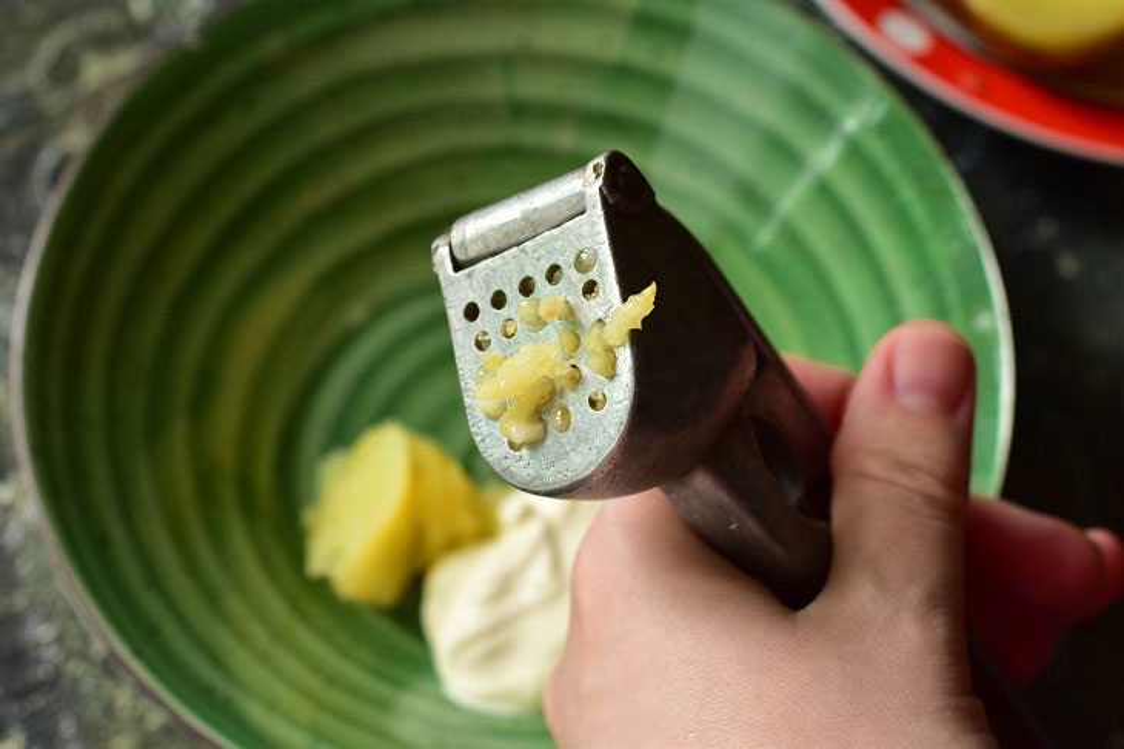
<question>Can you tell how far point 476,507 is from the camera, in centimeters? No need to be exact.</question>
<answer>43 cm</answer>
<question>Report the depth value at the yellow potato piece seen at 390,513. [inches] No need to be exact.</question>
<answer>16 in</answer>
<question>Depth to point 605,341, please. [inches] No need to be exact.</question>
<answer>10 in</answer>
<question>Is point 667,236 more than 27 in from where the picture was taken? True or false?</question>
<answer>false</answer>
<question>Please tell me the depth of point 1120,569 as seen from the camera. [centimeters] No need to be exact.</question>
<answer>40 cm</answer>
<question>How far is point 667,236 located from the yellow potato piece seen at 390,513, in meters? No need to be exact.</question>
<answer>0.16 m</answer>
